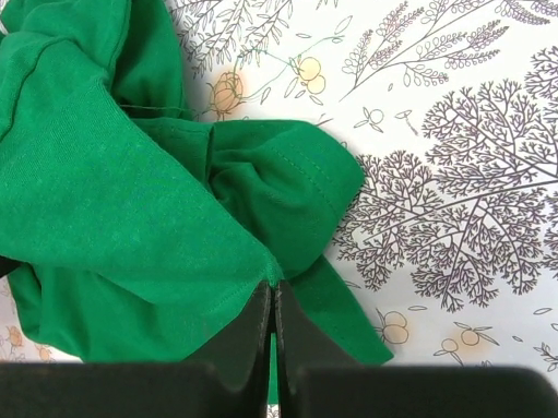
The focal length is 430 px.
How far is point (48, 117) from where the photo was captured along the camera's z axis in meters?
0.169

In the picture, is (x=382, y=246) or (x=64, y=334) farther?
(x=64, y=334)

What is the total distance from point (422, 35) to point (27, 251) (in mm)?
172

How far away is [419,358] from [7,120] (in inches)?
7.81

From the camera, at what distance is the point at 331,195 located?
6.93 inches

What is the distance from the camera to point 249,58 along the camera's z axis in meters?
0.202

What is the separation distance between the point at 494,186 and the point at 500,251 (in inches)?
0.98

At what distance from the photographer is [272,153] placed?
180mm

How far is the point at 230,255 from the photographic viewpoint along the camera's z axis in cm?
15.3

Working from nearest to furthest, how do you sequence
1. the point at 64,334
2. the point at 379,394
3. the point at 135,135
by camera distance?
the point at 379,394 < the point at 135,135 < the point at 64,334

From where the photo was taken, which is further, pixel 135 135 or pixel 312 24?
pixel 312 24

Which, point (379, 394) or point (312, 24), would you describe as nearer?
point (379, 394)

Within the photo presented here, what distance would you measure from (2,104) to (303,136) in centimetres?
12.4

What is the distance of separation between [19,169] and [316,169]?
0.380 ft

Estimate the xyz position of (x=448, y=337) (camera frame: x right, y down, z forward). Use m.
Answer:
(0.070, 0.053, 0.174)

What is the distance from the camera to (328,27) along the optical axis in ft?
0.595

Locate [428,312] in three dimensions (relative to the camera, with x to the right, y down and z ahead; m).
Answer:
(0.062, 0.043, 0.176)

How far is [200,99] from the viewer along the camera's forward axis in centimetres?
21.9

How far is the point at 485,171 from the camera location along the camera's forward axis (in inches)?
6.26

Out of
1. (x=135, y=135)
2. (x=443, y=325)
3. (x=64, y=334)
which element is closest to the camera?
(x=135, y=135)

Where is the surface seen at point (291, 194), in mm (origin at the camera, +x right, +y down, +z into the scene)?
(5, -6, 177)

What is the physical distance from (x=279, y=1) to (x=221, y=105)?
5.3 cm

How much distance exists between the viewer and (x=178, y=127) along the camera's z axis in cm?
17.1
